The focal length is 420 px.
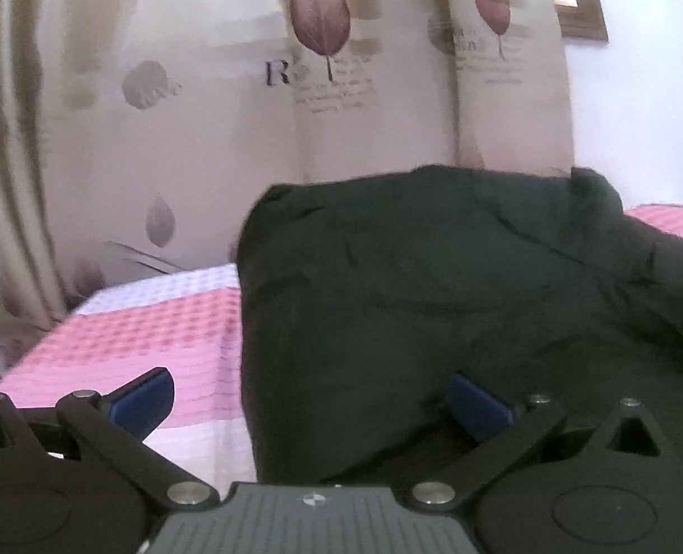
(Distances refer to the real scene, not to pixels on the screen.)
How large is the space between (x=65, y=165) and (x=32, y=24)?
0.276 m

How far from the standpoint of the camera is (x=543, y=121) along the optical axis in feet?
1.980

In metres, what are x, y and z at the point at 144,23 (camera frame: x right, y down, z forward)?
(-0.311, -0.412, 0.524)

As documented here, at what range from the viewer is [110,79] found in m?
0.537

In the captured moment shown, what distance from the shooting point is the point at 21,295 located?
669mm

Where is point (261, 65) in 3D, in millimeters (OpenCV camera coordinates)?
(-122, -335, 588)

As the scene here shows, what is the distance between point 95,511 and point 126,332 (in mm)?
479

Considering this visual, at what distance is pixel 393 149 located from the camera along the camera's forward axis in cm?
63.5

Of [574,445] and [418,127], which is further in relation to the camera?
[418,127]

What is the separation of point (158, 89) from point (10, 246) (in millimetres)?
438

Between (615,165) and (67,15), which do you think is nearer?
(67,15)

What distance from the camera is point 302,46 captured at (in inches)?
21.88

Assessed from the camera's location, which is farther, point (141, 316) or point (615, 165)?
point (615, 165)

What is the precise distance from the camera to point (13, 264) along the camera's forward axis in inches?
25.24

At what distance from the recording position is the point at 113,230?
0.646 metres

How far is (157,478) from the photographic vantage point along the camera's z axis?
6.1 cm

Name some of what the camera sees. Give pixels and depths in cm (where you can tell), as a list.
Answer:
- dark garment (458, 302)
- pink checked bed (150, 336): 45.4 cm
- leaf-print curtain (206, 95): 59.9 cm

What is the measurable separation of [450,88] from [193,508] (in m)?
0.667
